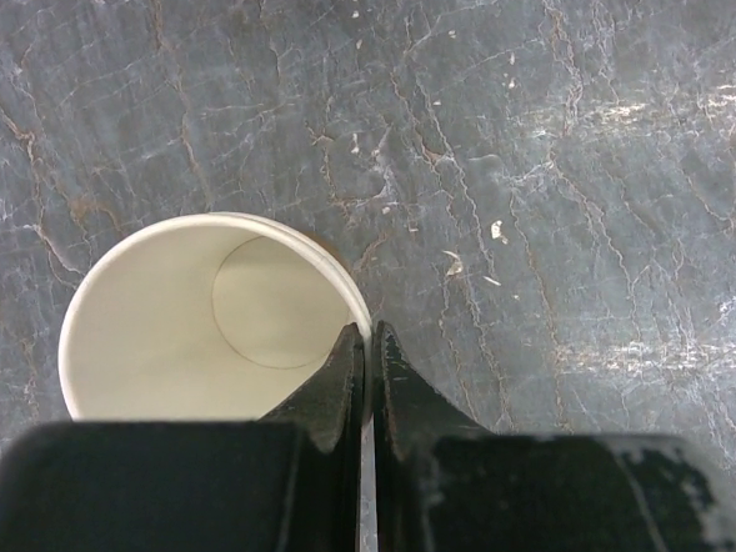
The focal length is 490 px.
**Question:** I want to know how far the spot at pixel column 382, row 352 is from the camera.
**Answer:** ~4.7in

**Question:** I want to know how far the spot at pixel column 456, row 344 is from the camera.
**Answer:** ~9.1in

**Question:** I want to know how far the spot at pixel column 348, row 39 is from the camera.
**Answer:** ~8.8in

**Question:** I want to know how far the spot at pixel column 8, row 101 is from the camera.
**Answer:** ~10.2in

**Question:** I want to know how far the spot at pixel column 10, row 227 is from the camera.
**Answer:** ~10.6in

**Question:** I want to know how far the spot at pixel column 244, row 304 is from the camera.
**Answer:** ~7.9in

